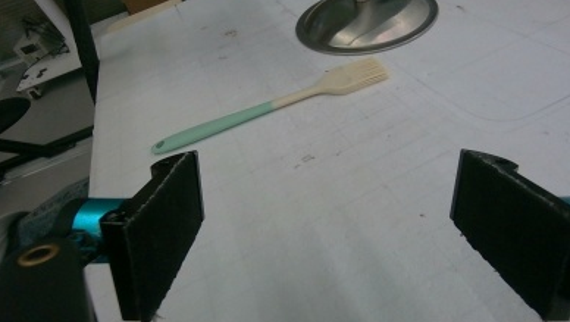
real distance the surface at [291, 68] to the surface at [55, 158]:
150.0 cm
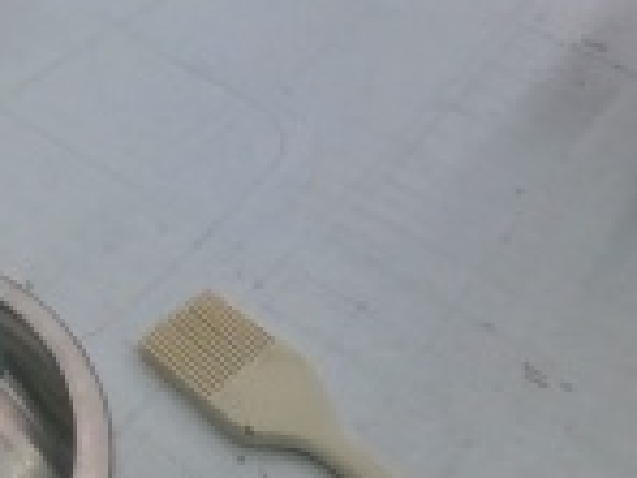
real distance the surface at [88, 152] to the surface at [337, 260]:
9.7 cm
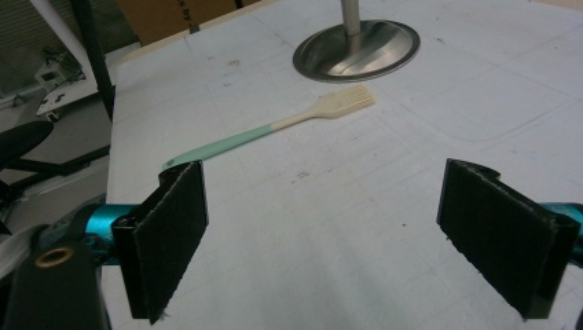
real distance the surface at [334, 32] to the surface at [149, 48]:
34.6 cm
